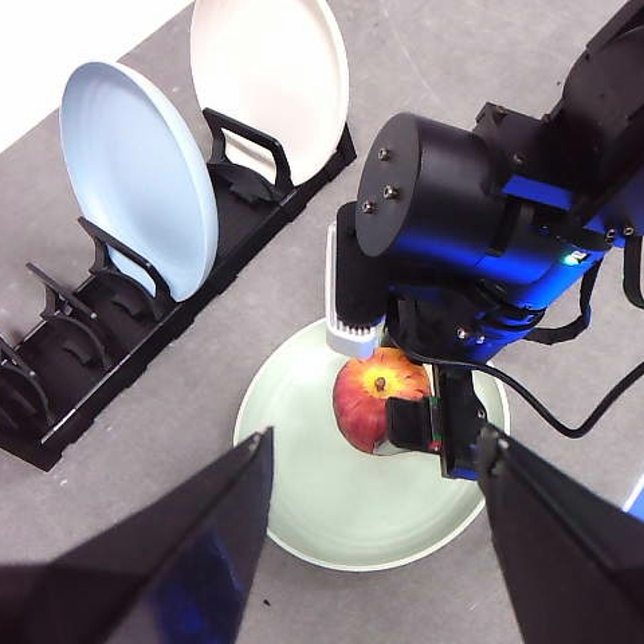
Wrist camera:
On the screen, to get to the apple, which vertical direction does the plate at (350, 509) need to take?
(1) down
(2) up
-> 2
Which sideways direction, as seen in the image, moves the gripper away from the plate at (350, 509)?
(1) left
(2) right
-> 2
